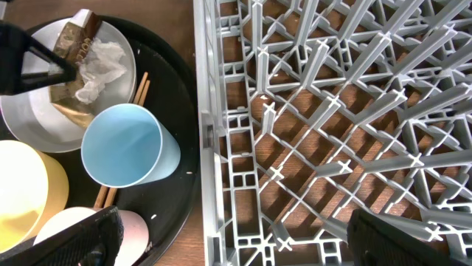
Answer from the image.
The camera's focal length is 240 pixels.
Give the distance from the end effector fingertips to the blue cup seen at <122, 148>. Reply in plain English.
Looks like 21.0 centimetres.

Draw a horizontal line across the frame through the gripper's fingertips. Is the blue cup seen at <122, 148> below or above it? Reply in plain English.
The blue cup seen at <122, 148> appears above the gripper's fingertips in the frame.

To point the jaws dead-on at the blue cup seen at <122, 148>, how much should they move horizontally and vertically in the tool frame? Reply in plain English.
Go 12.5 centimetres to the left and 5.5 centimetres down.

